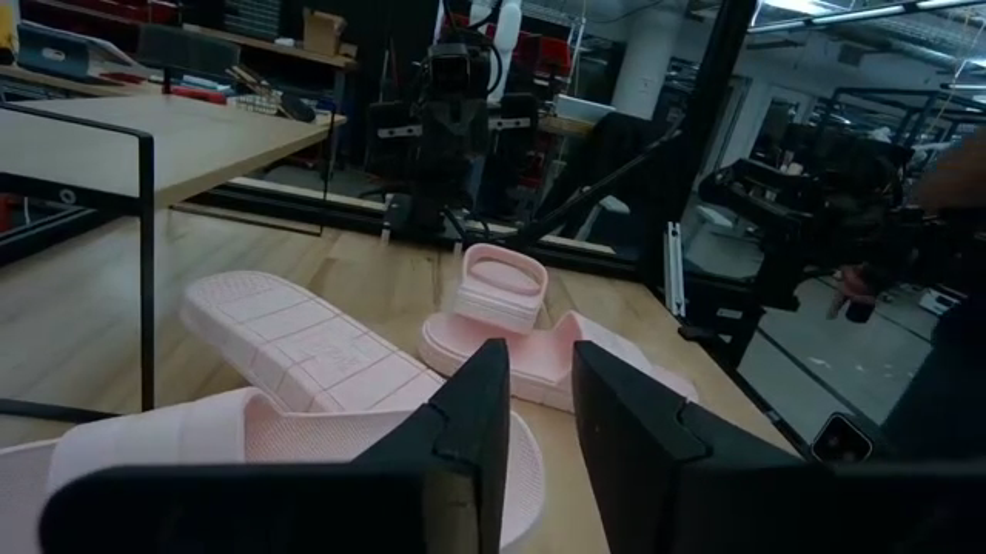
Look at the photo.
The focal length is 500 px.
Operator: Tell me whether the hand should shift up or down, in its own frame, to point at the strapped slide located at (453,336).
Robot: In the tool frame, pointing straight at the strapped slide located at (453,336) requires the gripper to move down.
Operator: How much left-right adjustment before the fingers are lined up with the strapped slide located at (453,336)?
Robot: Roughly 0.049 m to the left for the strapped slide located at (453,336).
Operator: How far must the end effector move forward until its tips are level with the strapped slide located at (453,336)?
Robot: The strapped slide located at (453,336) is 0.302 m ahead.
